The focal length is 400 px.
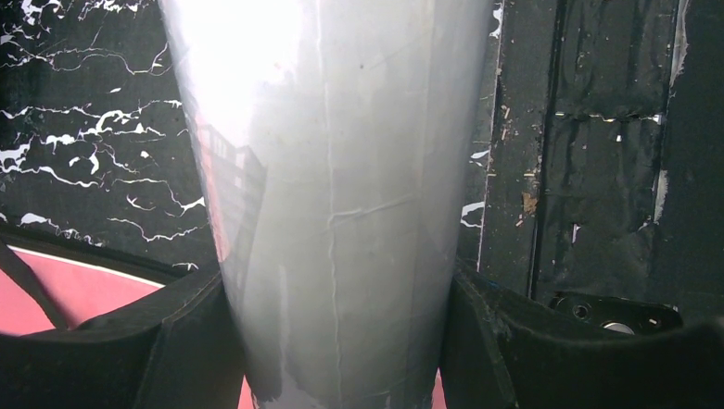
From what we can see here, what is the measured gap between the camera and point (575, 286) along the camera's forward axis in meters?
0.257

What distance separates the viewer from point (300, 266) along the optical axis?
0.246 feet

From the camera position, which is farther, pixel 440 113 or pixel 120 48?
pixel 120 48

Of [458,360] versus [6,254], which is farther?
[6,254]

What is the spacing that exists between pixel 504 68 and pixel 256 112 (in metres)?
0.244

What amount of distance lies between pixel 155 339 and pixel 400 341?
0.050 metres

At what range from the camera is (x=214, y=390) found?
3.92 inches

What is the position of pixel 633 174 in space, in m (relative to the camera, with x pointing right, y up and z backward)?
(0.166, 0.019, -0.250)

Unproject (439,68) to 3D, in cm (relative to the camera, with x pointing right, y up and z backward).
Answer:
(1.2, 2.2, -6.4)

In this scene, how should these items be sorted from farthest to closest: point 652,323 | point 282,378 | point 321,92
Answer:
point 652,323 > point 282,378 > point 321,92

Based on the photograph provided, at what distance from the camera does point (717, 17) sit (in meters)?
0.240

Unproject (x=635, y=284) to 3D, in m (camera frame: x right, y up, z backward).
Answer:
(0.166, -0.049, -0.249)

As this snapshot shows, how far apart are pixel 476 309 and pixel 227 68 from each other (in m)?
0.071

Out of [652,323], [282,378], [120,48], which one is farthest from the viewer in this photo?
[120,48]

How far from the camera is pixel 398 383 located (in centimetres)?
9.7

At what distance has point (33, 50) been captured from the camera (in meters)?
0.328

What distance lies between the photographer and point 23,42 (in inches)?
12.99

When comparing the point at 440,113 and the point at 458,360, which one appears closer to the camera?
the point at 440,113

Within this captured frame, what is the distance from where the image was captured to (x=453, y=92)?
6.8 centimetres

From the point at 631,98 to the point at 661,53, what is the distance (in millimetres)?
31

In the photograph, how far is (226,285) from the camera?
0.305 ft

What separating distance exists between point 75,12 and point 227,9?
0.368 meters

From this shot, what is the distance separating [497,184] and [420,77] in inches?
8.69
